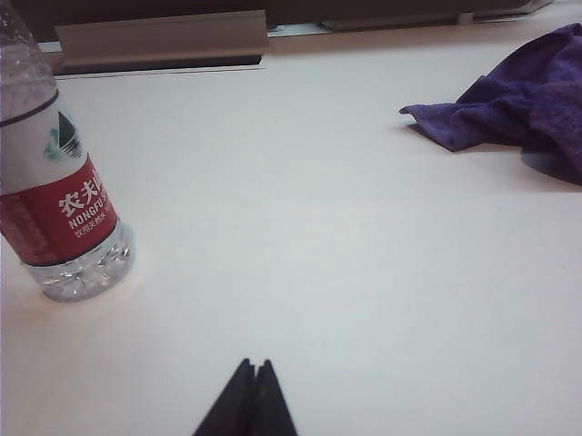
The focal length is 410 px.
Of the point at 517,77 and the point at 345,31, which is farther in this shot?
the point at 345,31

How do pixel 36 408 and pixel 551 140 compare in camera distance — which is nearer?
pixel 36 408

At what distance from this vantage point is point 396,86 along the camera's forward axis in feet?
1.67

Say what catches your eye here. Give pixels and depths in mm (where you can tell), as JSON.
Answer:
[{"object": "purple cloth", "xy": [518, 91]}, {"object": "bottle", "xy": [57, 194], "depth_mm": 233}]

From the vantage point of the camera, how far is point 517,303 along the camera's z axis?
0.24m

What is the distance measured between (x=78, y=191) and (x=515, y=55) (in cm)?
44.7

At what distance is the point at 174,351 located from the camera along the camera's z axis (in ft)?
0.78

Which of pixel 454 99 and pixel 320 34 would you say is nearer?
pixel 454 99

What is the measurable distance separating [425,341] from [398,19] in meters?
0.61

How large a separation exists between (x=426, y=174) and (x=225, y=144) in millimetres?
204

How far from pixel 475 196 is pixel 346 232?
0.11m

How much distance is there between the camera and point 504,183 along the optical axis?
33.3 cm

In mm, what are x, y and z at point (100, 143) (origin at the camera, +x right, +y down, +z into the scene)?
(-217, -82, 460)

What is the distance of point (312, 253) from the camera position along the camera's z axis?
0.955 ft

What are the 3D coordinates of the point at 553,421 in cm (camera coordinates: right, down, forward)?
(11.8, 9.4, 19.0)

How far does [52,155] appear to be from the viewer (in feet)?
0.73

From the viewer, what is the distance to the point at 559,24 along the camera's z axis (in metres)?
0.64

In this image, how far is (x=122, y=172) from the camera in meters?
0.41
